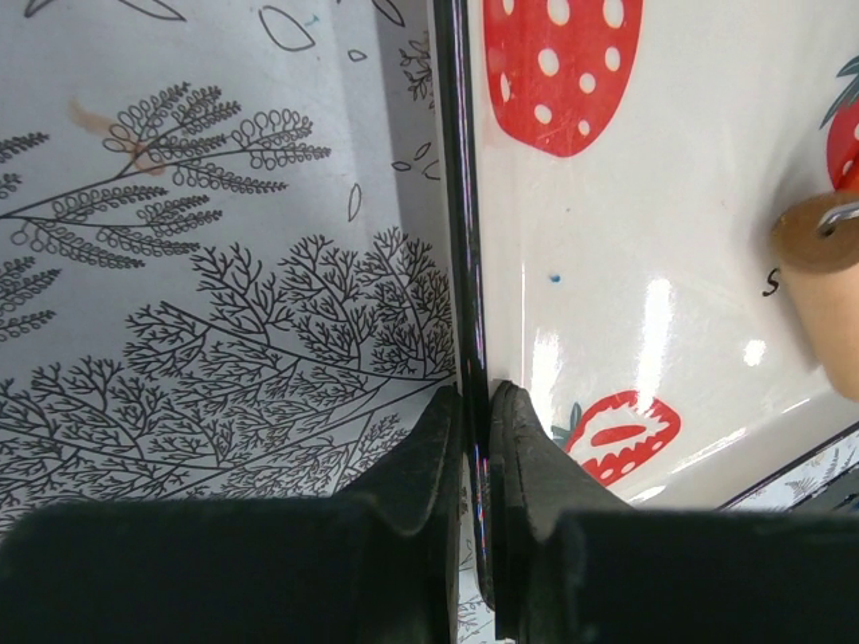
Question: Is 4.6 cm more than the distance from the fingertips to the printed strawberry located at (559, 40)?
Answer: No

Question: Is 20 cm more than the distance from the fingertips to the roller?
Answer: Yes

